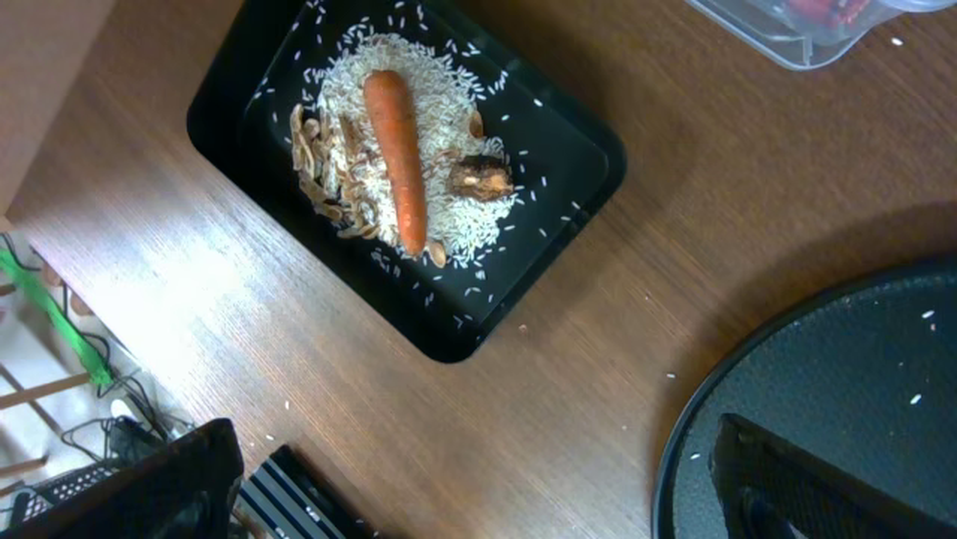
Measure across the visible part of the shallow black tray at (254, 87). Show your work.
Physical span ≈ 19.6 cm
Edge pixels: (302, 241), (485, 33)
Span in the image = √((485 - 302)² + (241 - 33)²) = 277 px
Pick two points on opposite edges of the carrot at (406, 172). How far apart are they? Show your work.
Physical span ≈ 11.9 cm
Edge pixels: (381, 71), (424, 245)
Span in the image = √((424 - 381)² + (245 - 71)²) = 179 px
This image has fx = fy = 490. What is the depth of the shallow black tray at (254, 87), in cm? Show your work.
Distance = focal length · physical span / span in the image = 490 · 19.6 / 277 = 34.7 cm
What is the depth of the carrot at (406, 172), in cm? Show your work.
Distance = focal length · physical span / span in the image = 490 · 11.9 / 179 = 32.6 cm
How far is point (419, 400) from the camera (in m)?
0.386
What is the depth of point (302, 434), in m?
0.419
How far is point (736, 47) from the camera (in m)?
0.293
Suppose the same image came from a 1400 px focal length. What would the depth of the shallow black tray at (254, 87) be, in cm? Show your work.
Distance = focal length · physical span / span in the image = 1400 · 19.6 / 277 = 99.1 cm
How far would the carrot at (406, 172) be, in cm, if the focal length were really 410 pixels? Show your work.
Distance = focal length · physical span / span in the image = 410 · 11.9 / 179 = 27.3 cm
